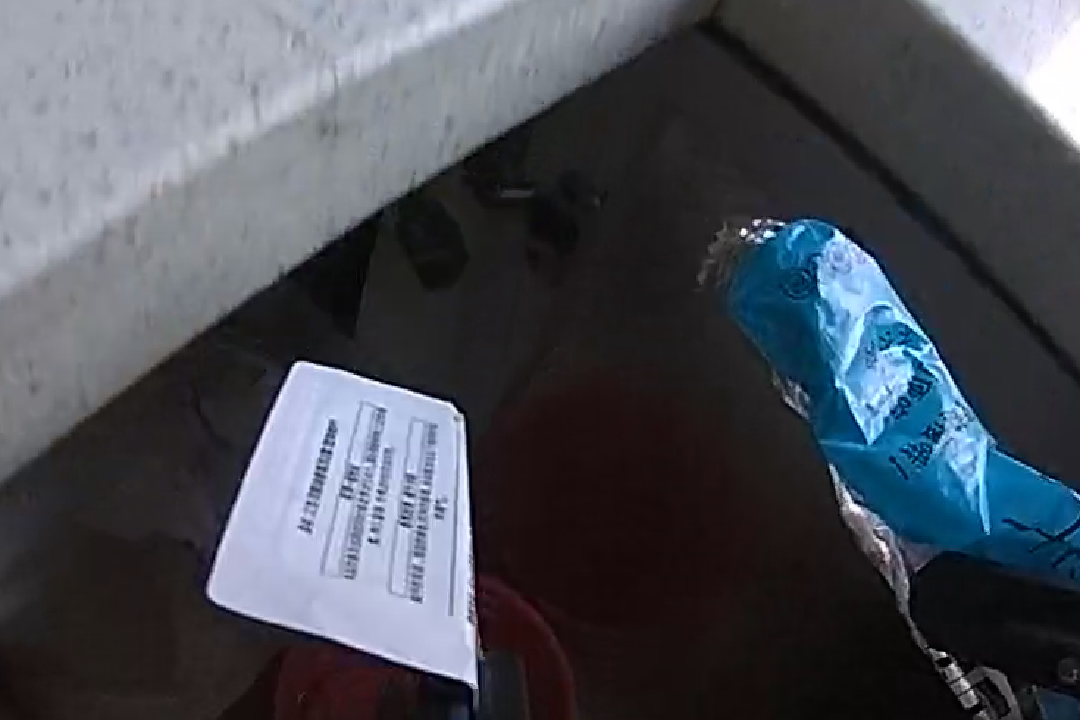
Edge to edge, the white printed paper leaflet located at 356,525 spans 32 millimeters.
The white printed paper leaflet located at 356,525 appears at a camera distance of 117 millimeters.
